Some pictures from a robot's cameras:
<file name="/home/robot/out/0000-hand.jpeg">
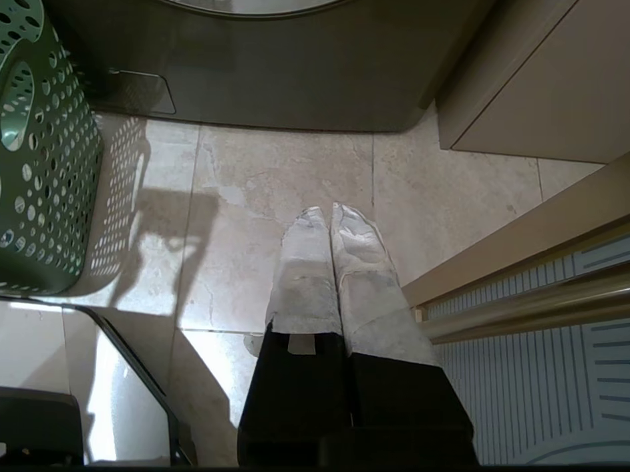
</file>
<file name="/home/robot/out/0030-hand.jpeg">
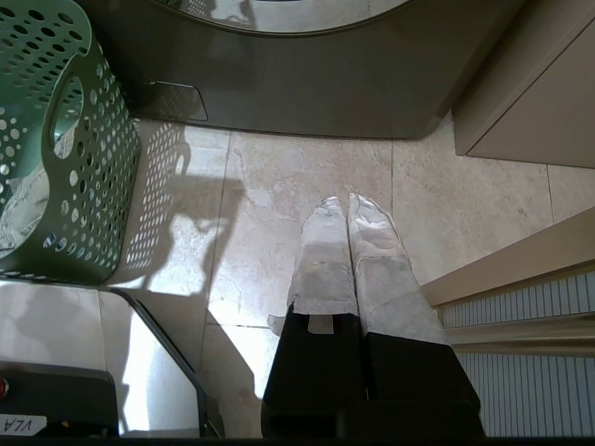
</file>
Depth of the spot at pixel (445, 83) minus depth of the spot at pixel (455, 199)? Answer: roughly -15.9 cm
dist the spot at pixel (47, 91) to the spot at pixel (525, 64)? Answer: roughly 79.5 cm
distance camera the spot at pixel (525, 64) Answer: roughly 57.0 cm
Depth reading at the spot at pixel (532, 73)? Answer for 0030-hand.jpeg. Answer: roughly 56.6 cm
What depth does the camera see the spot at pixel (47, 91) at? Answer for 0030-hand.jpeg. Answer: roughly 71.3 cm
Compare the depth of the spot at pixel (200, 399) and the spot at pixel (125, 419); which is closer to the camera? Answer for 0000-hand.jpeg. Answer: the spot at pixel (125, 419)
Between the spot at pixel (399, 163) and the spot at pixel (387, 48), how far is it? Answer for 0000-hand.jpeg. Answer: roughly 26.7 cm
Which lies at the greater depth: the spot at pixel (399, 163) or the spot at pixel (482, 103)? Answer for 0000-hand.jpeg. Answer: the spot at pixel (399, 163)
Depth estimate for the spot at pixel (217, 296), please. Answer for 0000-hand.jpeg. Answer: roughly 72.6 cm
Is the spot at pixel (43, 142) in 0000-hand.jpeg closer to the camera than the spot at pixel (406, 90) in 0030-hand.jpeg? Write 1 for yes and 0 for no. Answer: 1
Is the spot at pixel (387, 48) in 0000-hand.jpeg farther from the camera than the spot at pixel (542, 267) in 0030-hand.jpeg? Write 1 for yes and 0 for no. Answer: 1
